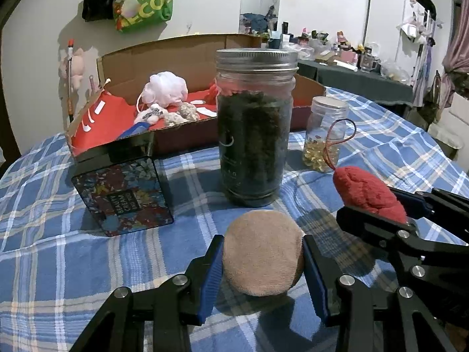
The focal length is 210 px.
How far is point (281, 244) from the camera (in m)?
0.112
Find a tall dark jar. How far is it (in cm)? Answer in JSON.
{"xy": [255, 80], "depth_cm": 11.1}
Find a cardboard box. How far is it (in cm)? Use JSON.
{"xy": [189, 56], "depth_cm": 36.0}
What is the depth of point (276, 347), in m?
0.095
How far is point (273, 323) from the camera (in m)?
0.106
